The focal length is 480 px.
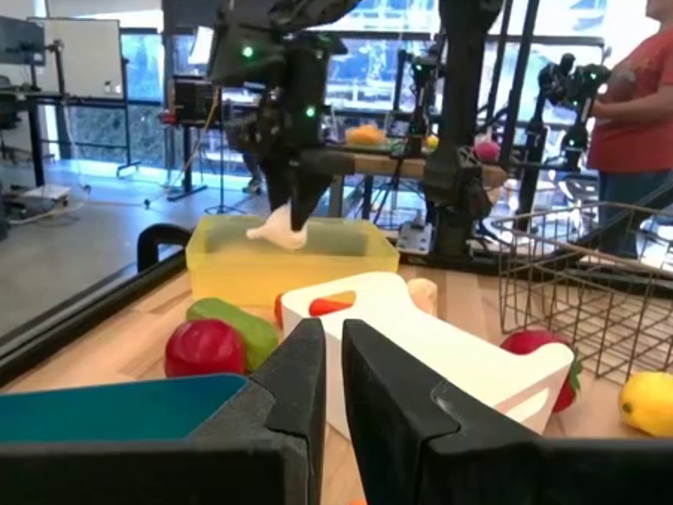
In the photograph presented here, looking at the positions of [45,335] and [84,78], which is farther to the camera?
[84,78]

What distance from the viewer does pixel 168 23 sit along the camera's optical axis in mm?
4034

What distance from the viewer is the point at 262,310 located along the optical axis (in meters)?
0.562

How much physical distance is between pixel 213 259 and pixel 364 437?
0.486 meters

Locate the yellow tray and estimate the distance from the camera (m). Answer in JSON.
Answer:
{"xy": [253, 262], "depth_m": 0.557}

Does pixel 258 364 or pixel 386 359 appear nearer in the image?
pixel 386 359

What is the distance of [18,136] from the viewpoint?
13.356 feet

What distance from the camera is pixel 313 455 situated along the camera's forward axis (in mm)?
61

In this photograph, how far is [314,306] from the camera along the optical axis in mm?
433

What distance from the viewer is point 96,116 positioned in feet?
14.221

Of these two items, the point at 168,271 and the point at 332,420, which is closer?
the point at 332,420

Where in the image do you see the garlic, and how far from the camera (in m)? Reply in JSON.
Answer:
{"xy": [280, 233], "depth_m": 0.590}

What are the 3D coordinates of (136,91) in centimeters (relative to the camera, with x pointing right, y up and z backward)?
(-184.3, 147.7, -426.9)

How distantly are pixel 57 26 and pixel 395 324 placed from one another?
437.8 cm

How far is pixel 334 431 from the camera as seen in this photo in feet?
1.216

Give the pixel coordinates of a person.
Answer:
[648,76]

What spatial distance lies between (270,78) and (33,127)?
425.0cm

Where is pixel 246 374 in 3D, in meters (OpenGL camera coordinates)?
(-0.081, -0.109, -0.421)

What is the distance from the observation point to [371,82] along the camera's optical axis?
385.1cm

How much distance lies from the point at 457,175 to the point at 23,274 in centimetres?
293.5
